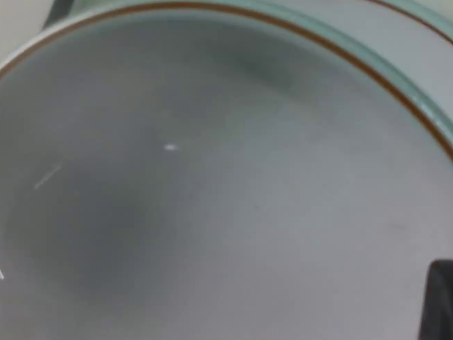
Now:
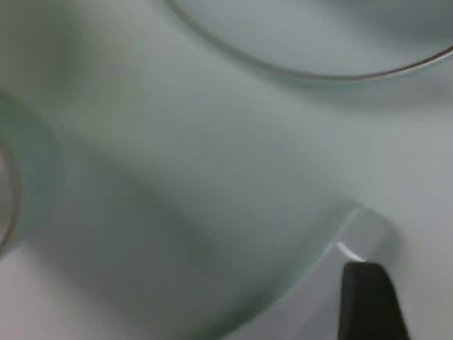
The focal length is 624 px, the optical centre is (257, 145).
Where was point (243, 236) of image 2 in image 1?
out of view
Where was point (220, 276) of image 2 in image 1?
out of view
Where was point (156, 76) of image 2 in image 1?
out of view
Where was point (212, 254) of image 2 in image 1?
out of view
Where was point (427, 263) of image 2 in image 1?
out of view
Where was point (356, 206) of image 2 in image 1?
out of view
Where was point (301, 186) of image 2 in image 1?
out of view
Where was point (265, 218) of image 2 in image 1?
out of view
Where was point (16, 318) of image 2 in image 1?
out of view
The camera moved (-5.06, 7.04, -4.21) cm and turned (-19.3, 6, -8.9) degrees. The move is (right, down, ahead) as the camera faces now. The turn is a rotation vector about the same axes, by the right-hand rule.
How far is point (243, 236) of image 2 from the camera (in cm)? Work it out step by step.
In image 1: out of view, so can't triangulate
Depth by eye: about 28.5 cm
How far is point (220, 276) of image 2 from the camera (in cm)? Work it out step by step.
In image 1: out of view, so can't triangulate
Depth by eye: about 28.8 cm
